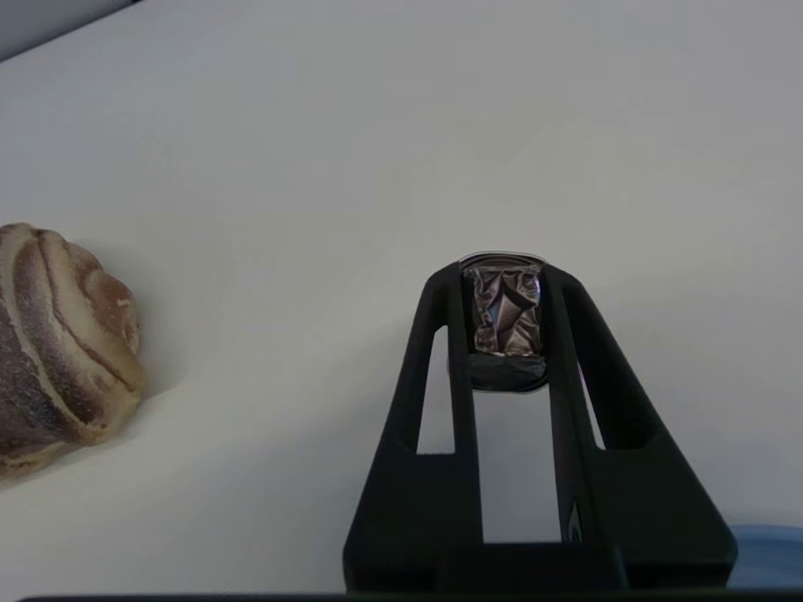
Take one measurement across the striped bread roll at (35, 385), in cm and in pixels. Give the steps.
Real span ≈ 7.3 cm
Opposite edges: (35, 228), (35, 471)
Apparent span = 471 − 228 = 243 px
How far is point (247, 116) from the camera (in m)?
0.189
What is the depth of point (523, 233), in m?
0.177
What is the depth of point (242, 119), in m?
0.189
